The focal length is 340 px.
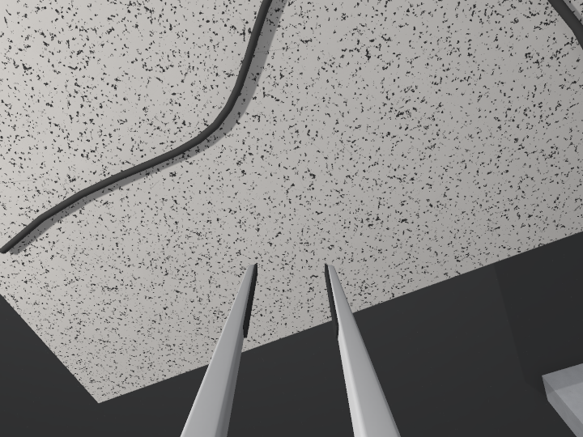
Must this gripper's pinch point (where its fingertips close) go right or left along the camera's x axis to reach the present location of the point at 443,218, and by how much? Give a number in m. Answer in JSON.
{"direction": "right", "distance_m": 0.116}

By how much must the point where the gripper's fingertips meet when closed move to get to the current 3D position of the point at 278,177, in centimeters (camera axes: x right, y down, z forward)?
(-1.0, -5.3, 9.3)

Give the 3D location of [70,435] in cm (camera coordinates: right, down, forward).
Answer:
(-105.5, 103.6, 162.1)

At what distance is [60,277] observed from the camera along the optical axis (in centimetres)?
28.4

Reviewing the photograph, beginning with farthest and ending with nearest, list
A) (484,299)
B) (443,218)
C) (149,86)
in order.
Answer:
(484,299)
(443,218)
(149,86)

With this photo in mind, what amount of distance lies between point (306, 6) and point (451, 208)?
17.3cm

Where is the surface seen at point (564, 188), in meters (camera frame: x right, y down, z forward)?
(0.201, -0.022, 0.250)

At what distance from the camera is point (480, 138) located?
0.24 m

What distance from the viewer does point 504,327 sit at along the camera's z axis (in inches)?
53.59

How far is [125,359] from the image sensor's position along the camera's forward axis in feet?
1.03

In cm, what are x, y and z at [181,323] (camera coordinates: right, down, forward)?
(-9.7, 9.2, 29.9)

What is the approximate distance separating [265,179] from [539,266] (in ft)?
4.57

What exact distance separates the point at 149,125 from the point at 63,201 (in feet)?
0.29

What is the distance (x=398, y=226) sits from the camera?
0.26 m

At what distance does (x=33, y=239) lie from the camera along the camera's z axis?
27.1 cm

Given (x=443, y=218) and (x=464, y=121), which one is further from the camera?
(x=443, y=218)

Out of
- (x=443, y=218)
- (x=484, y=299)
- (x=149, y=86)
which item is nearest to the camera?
(x=149, y=86)

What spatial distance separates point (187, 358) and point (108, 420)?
168.0 cm

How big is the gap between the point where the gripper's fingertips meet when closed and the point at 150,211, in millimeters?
153

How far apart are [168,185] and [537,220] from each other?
0.922 ft

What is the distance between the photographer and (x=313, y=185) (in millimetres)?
252

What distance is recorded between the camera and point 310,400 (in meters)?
1.52

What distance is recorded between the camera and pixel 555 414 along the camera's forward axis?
1.53 meters

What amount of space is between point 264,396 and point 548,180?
1.54 meters

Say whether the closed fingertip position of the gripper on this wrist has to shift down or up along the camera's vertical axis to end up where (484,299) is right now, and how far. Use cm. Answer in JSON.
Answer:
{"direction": "down", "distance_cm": 28.8}

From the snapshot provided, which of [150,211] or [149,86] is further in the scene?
[150,211]
